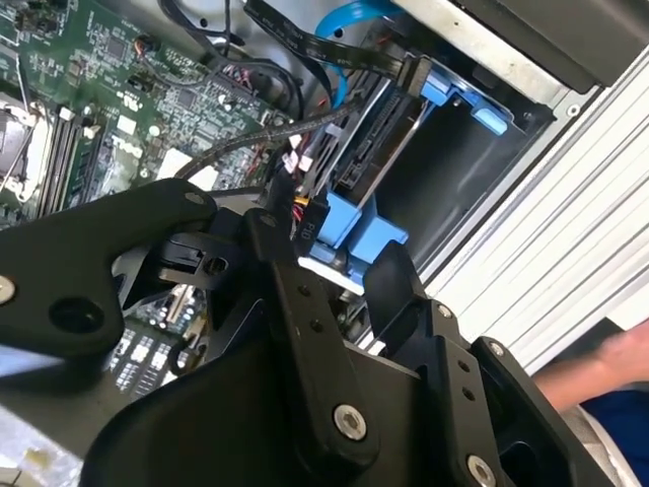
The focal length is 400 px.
- What is the distance between the point at 616,170 and the point at 585,110, measured point to point? Give it in cm.
- Estimated: 22 centimeters.
- Estimate the distance from the camera to the point at 316,44. Give it in cm.
- Somewhere near 14 centimeters.
- Of the point at 616,170 and the point at 157,323, which sits deeper in the scene?
- Probably the point at 157,323.
- Is it the case that the point at 242,114 is closer to the camera than the point at 638,267?
- Yes
